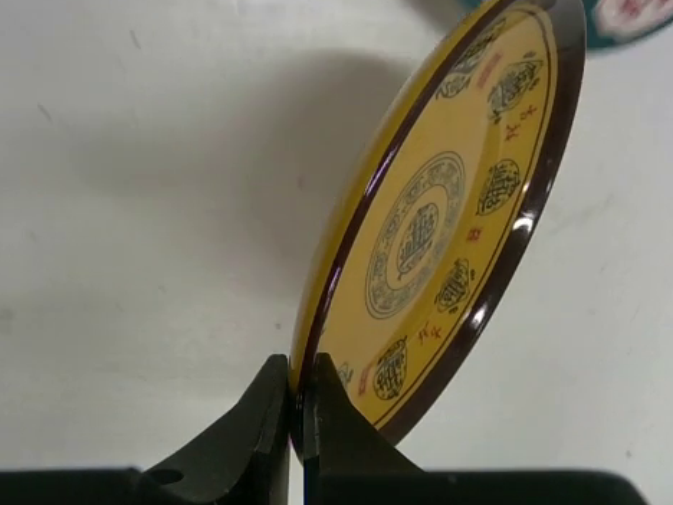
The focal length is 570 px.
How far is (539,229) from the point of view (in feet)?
0.914

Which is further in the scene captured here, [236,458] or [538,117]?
[538,117]

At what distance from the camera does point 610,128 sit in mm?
275

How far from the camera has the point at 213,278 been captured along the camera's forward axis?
9.44 inches

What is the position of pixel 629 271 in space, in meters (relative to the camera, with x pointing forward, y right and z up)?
(0.303, 0.155, -0.010)

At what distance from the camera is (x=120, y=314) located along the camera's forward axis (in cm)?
23.2

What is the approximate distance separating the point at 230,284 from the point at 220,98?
0.248 feet

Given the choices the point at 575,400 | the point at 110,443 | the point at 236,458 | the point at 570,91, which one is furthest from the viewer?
the point at 575,400

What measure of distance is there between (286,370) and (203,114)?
13.0cm

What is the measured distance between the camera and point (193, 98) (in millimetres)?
218

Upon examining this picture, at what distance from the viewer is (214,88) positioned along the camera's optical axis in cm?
22.0

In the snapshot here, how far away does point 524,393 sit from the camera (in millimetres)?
307

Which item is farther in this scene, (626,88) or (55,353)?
(626,88)

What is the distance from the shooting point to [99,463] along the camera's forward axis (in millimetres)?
248

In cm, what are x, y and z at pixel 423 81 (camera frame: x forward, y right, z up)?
(11.9, 1.8, 3.5)

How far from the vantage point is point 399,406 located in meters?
0.190

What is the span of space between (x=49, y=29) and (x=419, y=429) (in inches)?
9.52

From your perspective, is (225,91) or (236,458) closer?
(236,458)

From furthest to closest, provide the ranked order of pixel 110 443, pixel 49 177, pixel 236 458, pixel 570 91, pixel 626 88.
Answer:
pixel 626 88 > pixel 110 443 > pixel 49 177 > pixel 570 91 > pixel 236 458

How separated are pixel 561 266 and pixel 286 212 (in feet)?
0.476

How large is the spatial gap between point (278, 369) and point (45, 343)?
0.481ft

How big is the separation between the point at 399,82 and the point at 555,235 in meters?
0.111

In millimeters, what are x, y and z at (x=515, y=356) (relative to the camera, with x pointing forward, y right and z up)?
(297, 94, -55)
